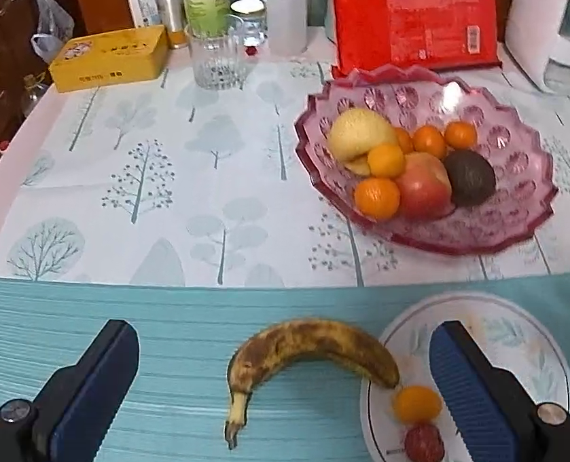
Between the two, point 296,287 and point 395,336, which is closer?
point 395,336

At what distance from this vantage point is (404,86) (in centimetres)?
48.1

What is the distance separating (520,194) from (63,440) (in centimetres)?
44.0

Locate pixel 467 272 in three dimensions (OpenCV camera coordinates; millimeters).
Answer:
(180, 42, 384)

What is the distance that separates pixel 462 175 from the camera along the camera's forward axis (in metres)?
0.39

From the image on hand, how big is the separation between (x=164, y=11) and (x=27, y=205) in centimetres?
38.2

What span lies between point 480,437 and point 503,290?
33.7cm

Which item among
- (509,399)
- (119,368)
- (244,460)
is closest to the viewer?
(509,399)

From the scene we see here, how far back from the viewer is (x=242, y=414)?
30.3 cm

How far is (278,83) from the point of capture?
57.3cm

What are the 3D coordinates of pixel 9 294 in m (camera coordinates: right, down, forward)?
(-0.290, 0.070, 0.369)

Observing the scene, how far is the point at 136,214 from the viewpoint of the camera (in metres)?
0.43

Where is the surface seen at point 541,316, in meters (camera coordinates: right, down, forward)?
(0.252, 0.086, 0.351)

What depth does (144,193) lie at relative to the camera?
44.9 cm

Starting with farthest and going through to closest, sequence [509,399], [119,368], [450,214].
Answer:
[450,214] > [119,368] > [509,399]

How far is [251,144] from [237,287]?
7.62 inches

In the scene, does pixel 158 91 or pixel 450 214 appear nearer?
pixel 450 214

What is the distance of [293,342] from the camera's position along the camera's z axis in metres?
0.32

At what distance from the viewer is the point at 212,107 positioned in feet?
1.78

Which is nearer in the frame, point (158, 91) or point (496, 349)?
point (496, 349)

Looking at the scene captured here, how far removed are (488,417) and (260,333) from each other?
257 mm

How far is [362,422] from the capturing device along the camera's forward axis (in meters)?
0.30

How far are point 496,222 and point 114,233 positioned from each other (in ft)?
1.29
